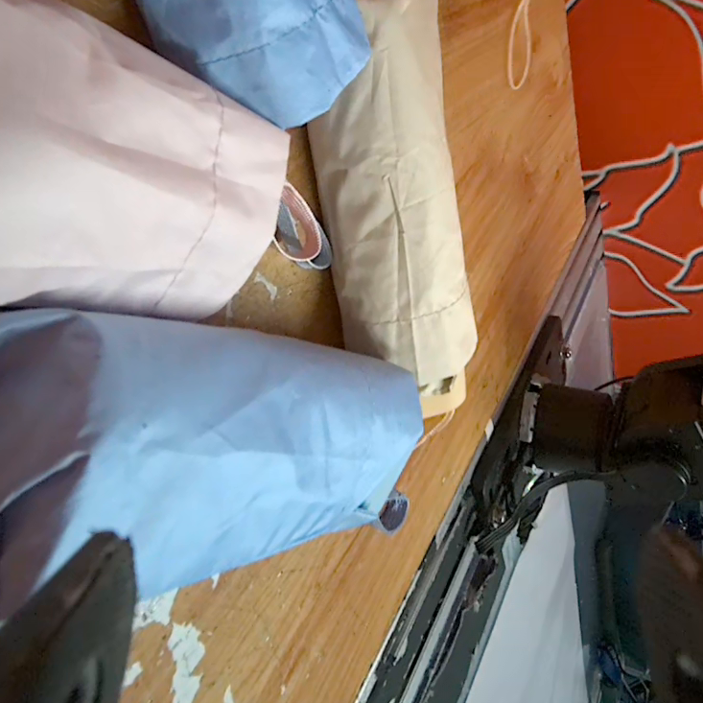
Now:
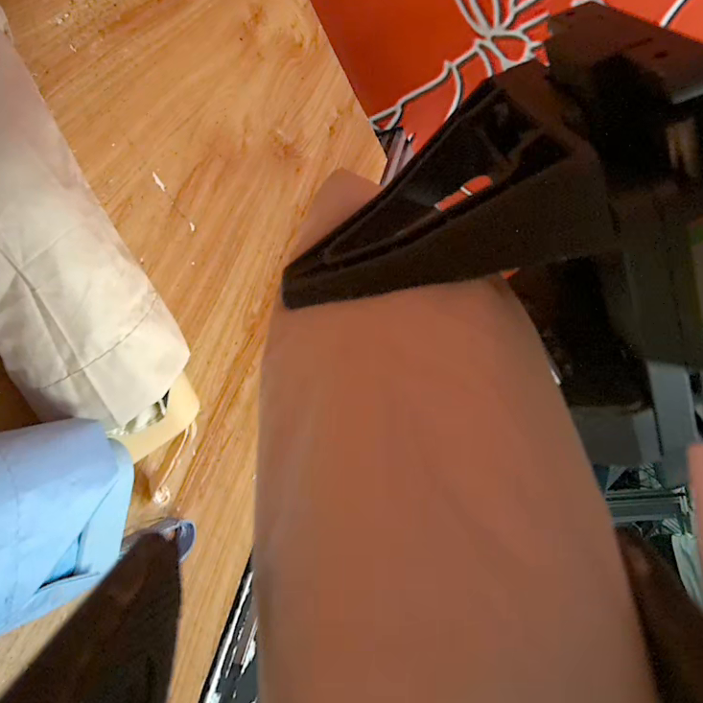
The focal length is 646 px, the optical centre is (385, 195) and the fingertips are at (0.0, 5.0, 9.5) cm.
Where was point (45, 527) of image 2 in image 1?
[379, 454]
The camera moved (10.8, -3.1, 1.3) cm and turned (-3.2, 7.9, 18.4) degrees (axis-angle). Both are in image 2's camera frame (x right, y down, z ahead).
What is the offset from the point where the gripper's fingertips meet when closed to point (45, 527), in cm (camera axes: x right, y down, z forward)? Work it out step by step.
Match in image 1: (379, 454)
Lens distortion: small
Without the rotation = (379, 454) rotated by (3.2, -7.9, -18.4) degrees = (367, 417)
Shift in x = 367 − 45 = 322 px
Pixels from centre = 367 − 385 = -18 px
Depth = (focal length × move right − pixels from centre × move ahead) / shift = (646 × 10.8 − (-18) × 1.3) / 322 = (6976.8 − (-23.4)) / 322 = 7000.2 / 322 = 21.7 cm
Right of the camera ≈ -11.5 cm
Down from the camera ≈ 10.4 cm
From the fingertips = (right, down, depth) − fingertips = (-11.5, 10.4, 21.7) − (0.0, 5.0, 9.5) = (-11.5, 5.4, 12.2) cm
Is that point where the fingertips would close? no
